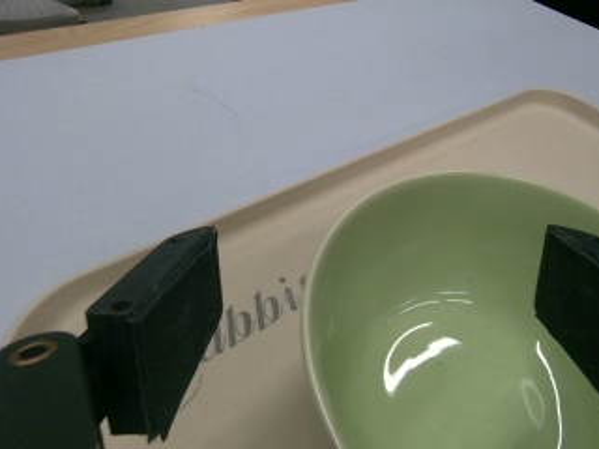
Kindly provide the distance between the tray near [248, 234] and point [513, 109]. (Unit: mm) Just the number.
Answer:
226
Nearer to camera: the tray near [248, 234], or the bowl near [463, 318]?
Answer:
bowl
Does the gap between the lens and point [352, 115] exceed 100mm?
Answer:
yes
